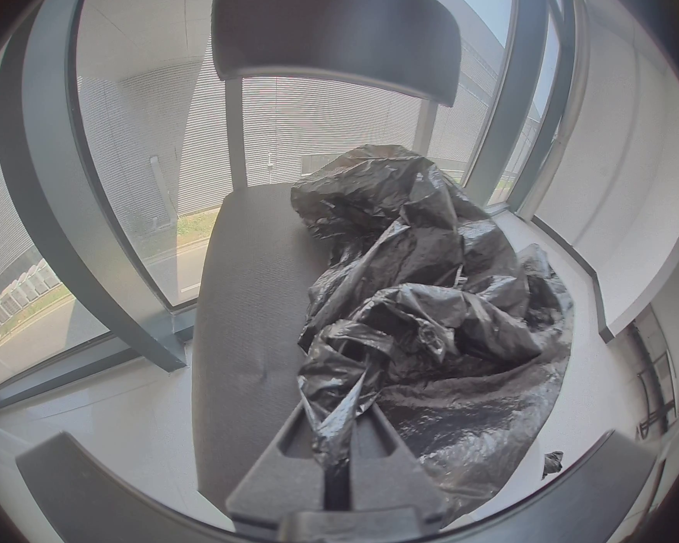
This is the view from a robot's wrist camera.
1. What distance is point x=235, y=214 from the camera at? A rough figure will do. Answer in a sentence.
In this image, the depth of point x=235, y=214 is roughly 216mm.
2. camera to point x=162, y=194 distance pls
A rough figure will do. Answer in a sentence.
In this image, the depth of point x=162, y=194 is roughly 308mm.
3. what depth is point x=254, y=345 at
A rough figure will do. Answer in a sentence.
In this image, the depth of point x=254, y=345 is roughly 116mm.
